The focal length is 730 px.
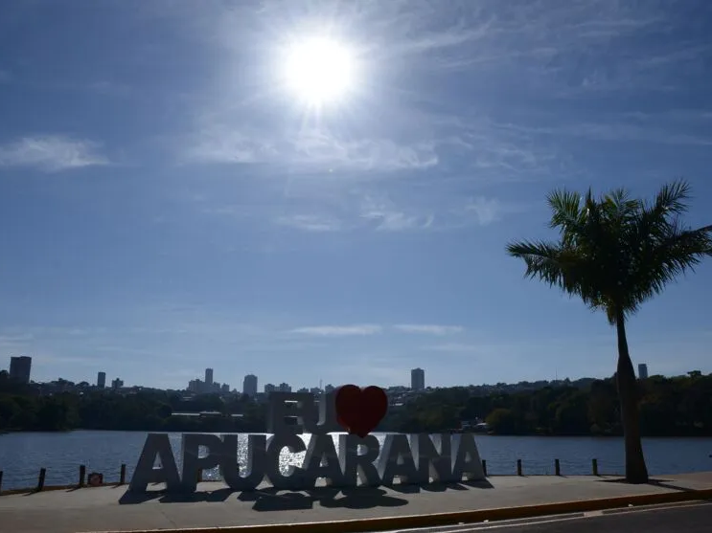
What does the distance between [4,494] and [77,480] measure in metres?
22.3

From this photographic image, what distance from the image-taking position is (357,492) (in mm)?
20643

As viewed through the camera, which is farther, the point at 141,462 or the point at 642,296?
the point at 642,296

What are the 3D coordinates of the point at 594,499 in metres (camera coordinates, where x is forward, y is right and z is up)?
(17.98, 5.88, -5.74)

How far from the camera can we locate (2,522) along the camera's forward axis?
1344 cm

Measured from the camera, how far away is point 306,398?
2303cm

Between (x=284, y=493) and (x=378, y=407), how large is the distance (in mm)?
4339

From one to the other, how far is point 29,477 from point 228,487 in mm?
32694

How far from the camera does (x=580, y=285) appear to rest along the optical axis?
937 inches

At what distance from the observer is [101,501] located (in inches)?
705

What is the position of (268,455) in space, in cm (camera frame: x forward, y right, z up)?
(2129, -256, -558)

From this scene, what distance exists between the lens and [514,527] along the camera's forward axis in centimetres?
1434

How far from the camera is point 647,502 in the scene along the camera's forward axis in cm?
1856

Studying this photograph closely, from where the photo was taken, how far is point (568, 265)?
23509mm

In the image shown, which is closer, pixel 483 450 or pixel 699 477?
pixel 699 477

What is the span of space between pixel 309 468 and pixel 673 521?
10.4 metres

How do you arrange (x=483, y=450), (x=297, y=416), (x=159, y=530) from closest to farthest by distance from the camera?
1. (x=159, y=530)
2. (x=297, y=416)
3. (x=483, y=450)

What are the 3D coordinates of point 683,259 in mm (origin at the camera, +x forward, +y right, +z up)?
(23170, 10391, 210)

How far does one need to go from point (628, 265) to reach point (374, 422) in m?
9.66

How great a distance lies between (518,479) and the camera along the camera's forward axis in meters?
25.9

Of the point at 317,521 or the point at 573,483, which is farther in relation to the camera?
the point at 573,483

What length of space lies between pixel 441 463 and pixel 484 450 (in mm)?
56468

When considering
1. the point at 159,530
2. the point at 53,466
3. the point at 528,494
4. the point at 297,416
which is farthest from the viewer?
the point at 53,466
